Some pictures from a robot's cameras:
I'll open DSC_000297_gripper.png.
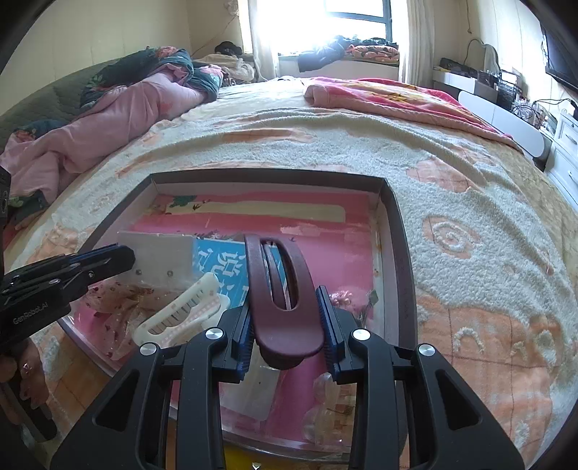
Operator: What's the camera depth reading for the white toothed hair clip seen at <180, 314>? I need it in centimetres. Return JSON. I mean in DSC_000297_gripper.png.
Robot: {"value_cm": 12.5}
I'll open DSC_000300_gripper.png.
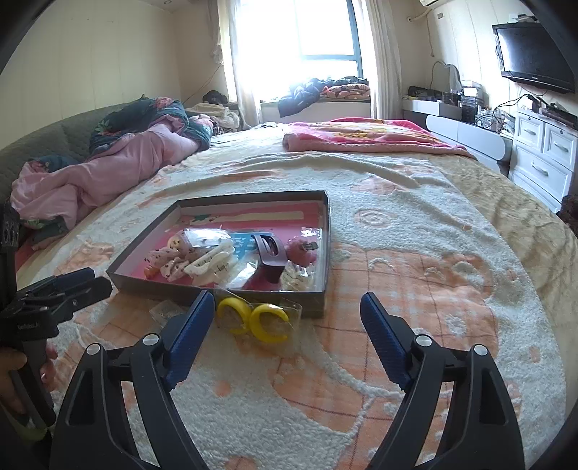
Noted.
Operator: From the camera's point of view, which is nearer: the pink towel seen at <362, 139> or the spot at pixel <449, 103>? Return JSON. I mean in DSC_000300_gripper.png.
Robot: {"value": "pink towel seen at <362, 139>"}
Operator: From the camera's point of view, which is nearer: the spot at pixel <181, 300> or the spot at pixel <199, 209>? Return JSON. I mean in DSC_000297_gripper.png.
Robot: {"value": "spot at pixel <181, 300>"}
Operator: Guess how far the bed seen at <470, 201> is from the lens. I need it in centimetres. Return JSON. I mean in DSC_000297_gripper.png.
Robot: {"value_cm": 21.1}
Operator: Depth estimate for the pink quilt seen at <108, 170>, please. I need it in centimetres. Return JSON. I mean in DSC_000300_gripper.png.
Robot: {"value_cm": 64.5}
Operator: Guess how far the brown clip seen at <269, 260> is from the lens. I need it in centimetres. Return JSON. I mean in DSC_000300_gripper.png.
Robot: {"value_cm": 23.9}
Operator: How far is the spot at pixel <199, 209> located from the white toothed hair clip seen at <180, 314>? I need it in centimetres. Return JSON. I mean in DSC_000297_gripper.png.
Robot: {"value_cm": 15.0}
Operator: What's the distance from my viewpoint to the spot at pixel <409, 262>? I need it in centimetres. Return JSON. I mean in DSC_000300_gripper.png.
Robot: {"value_cm": 24.6}
